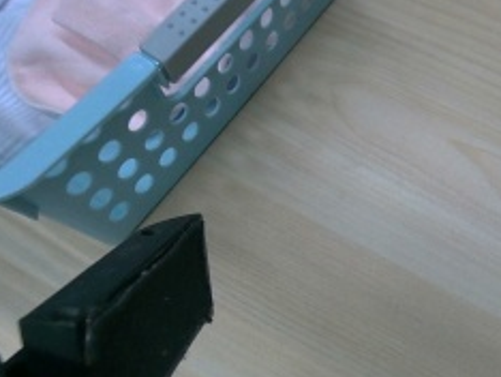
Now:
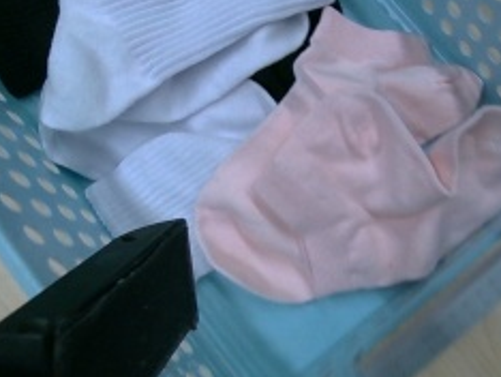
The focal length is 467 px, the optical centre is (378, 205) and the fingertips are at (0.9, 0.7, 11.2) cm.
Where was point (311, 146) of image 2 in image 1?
out of view
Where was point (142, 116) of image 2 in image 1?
out of view
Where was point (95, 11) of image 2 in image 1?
out of view
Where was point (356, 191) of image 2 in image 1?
[158, 3]
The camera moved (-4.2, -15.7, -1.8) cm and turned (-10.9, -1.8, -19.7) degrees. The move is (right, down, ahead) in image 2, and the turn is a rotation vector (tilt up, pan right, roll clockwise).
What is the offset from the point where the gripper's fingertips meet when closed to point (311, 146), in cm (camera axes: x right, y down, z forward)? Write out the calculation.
In image 1: out of view, so can't triangulate
Depth ~ 20.8 cm
Right of the camera = (x - centre x) * depth / focal length = (311 - 378) * 20.8 / 467 = -3.0 cm
Down from the camera = (y - centre y) * depth / focal length = (146 - 205) * 20.8 / 467 = -2.6 cm
Offset = (right, down, depth) - fingertips = (-3.0, -2.6, 20.8) - (0.9, 0.7, 11.2) = (-3.9, -3.3, 9.6) cm
Between the fingers? no
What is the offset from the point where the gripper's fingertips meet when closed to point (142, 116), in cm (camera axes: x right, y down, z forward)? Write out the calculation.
In image 1: out of view, so can't triangulate
Depth ~ 22.2 cm
Right of the camera = (x - centre x) * depth / focal length = (142 - 378) * 22.2 / 467 = -11.2 cm
Down from the camera = (y - centre y) * depth / focal length = (116 - 205) * 22.2 / 467 = -4.2 cm
Offset = (right, down, depth) - fingertips = (-11.2, -4.2, 22.2) - (0.9, 0.7, 11.2) = (-12.1, -4.9, 11.0) cm
Between the fingers? no
